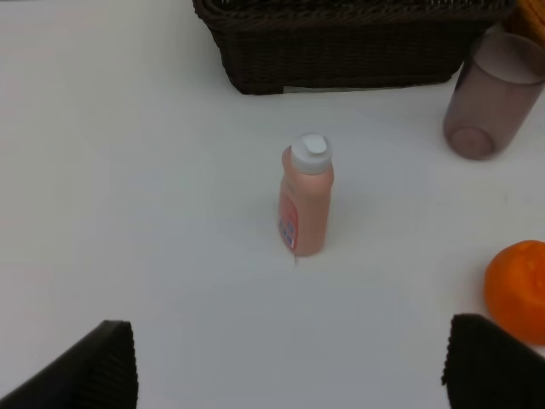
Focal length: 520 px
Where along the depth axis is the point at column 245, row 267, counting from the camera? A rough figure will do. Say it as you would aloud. sixteen inches
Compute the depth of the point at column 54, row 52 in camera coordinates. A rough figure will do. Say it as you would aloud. twenty-two inches
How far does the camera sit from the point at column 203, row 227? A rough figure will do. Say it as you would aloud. seventeen inches
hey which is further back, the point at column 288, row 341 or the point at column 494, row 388 the point at column 288, row 341
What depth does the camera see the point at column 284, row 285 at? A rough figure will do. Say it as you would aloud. sixteen inches
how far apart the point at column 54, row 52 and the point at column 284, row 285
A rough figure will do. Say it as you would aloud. fourteen inches
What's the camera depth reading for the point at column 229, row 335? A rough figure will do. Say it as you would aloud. fifteen inches
